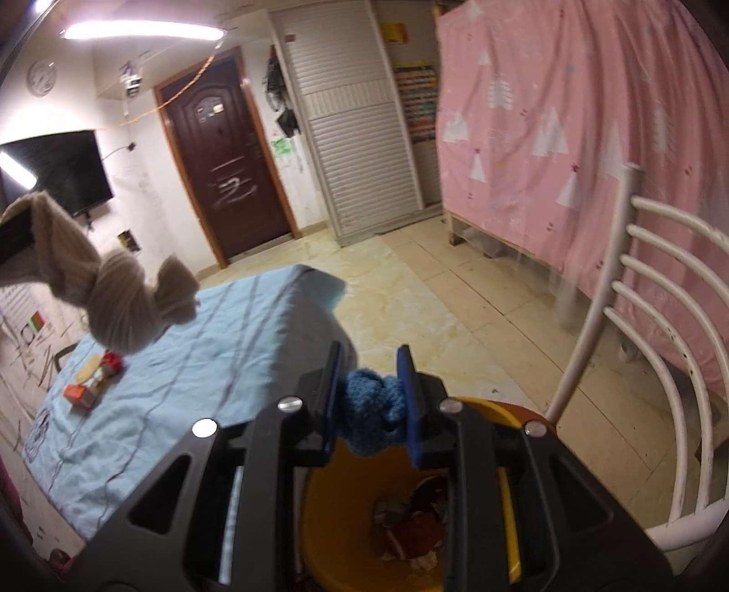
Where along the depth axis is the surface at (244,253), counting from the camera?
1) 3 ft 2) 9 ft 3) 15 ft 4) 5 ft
2)
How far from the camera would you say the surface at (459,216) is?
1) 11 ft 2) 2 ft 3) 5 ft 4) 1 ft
3)
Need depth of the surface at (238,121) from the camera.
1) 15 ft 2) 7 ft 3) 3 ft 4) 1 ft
2)
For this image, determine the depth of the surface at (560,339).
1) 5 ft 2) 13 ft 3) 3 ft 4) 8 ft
3)
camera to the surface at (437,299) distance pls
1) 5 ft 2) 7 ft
1)
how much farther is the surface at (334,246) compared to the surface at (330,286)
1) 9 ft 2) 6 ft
2)
